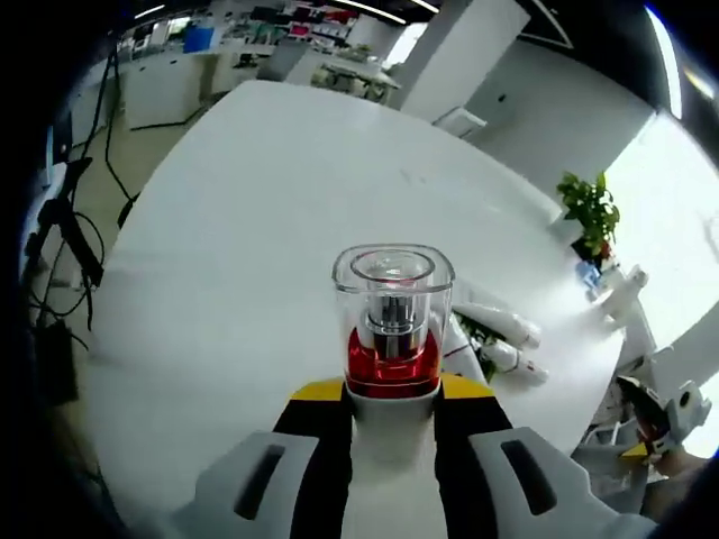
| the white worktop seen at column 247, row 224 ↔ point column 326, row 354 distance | 6.5 inches. |
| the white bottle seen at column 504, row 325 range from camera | 11.0 inches. |
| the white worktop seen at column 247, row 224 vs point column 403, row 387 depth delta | 5.7 inches. |
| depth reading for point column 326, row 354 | 7.5 inches. |
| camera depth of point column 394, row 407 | 3.2 inches. |
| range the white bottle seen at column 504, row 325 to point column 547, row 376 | 4.3 inches. |
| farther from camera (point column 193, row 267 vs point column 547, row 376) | Point column 547, row 376. |
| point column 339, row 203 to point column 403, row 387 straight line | 10.8 inches. |
